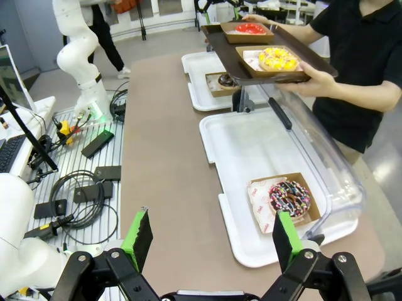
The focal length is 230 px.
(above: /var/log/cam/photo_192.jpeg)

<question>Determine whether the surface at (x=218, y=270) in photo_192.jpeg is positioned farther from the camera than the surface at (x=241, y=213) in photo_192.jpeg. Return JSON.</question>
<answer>{"result": false}</answer>
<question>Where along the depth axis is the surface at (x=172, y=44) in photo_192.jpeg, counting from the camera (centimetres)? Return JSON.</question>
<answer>{"result_cm": 329.8}</answer>
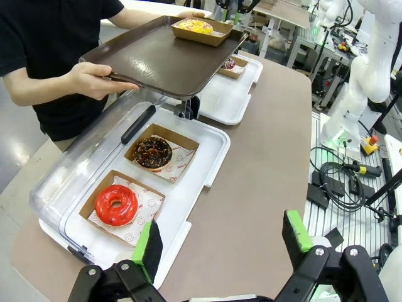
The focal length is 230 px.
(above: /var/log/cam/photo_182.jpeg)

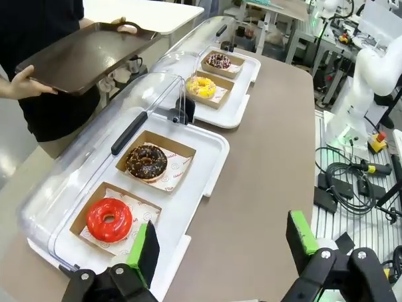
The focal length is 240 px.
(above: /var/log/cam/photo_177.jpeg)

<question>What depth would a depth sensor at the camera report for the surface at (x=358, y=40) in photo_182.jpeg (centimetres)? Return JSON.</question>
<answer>{"result_cm": 189.7}</answer>
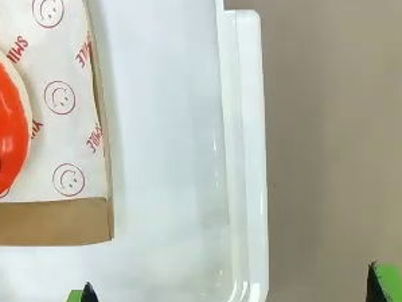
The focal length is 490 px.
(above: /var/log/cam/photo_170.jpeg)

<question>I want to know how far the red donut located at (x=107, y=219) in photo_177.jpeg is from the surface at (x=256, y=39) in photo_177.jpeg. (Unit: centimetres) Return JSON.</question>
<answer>{"result_cm": 290.7}</answer>
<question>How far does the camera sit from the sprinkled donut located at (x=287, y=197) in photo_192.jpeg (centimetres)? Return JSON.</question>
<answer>{"result_cm": 47.0}</answer>
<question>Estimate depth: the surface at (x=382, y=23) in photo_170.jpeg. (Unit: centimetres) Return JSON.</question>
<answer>{"result_cm": 22.9}</answer>
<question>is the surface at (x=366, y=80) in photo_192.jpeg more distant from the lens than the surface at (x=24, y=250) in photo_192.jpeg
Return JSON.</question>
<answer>{"result": true}</answer>
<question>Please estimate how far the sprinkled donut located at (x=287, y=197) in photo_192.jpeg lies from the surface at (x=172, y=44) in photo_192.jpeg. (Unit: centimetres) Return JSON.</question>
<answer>{"result_cm": 344.4}</answer>
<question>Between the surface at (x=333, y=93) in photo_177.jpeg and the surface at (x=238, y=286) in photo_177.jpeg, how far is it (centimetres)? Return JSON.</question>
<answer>{"result_cm": 252.0}</answer>
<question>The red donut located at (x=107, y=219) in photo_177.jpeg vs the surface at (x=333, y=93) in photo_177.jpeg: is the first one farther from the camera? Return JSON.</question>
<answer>{"result": false}</answer>
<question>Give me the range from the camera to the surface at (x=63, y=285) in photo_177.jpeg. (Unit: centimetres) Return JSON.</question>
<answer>{"result_cm": 35.4}</answer>
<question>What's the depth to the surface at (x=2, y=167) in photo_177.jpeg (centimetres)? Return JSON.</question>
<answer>{"result_cm": 145.5}</answer>
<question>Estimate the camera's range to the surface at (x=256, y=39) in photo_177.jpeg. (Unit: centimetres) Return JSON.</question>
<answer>{"result_cm": 274.1}</answer>
